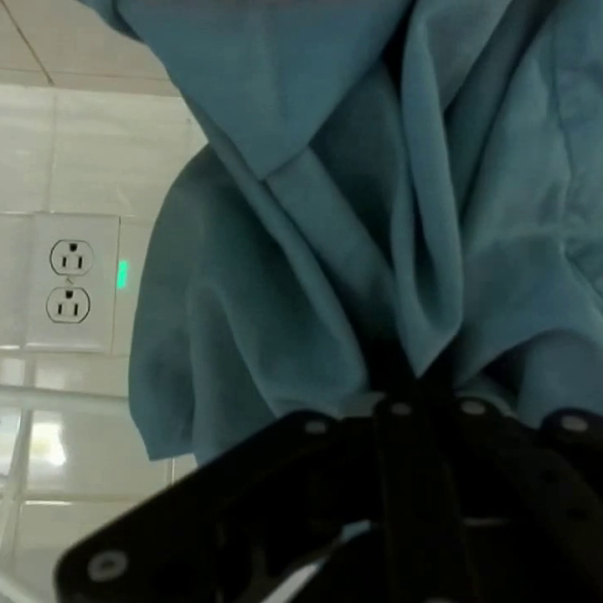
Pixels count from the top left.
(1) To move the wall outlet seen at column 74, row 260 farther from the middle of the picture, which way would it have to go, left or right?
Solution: left
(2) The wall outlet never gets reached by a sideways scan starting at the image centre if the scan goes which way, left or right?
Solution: right
